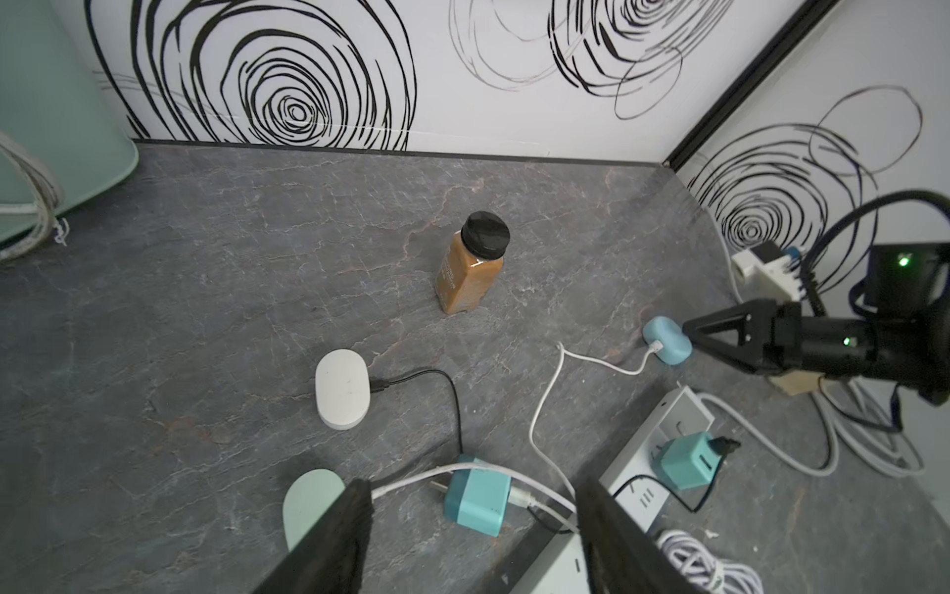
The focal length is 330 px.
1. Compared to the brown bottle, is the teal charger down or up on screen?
down
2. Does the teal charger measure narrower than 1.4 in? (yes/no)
no
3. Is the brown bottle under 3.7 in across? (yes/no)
yes
